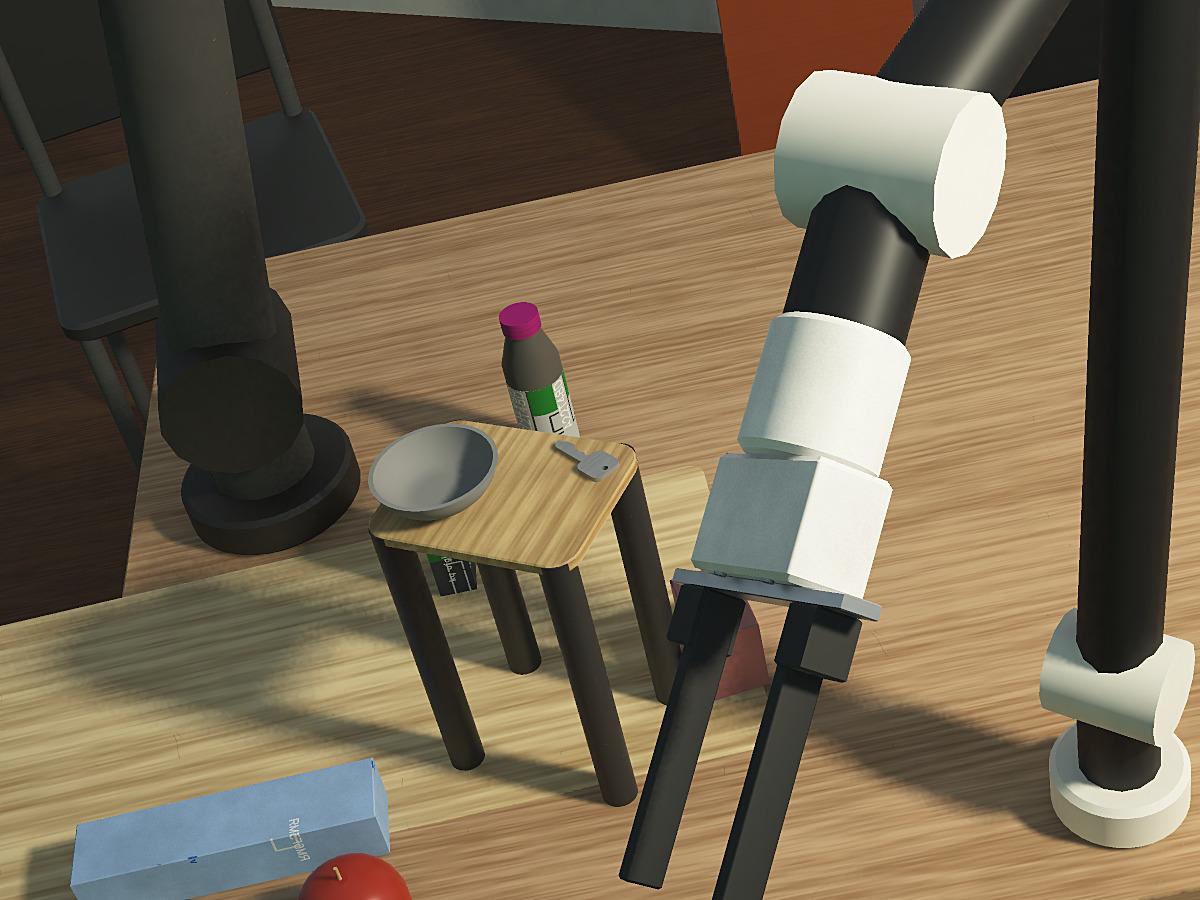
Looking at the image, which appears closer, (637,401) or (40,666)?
(40,666)

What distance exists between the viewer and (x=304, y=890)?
1.153m

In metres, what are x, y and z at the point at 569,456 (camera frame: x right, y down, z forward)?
(-0.019, 0.004, 1.169)

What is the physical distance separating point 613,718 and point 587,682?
0.135 ft

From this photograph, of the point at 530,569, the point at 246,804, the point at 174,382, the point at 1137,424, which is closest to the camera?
the point at 1137,424

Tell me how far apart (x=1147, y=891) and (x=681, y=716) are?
0.496 meters

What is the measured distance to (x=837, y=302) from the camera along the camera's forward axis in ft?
2.323

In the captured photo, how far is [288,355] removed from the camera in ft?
4.719

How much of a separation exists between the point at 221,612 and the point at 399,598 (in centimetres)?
31.7

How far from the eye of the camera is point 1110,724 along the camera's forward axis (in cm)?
107.9

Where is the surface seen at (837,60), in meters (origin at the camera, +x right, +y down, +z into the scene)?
(0.374, -0.613, 3.010)

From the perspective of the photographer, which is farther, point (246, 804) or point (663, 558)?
point (663, 558)

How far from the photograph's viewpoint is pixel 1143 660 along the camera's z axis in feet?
3.485

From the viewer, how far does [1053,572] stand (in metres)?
1.320

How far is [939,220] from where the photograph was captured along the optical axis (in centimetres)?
70.7

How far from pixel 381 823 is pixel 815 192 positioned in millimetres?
645

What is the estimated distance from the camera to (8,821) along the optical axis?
1323 millimetres
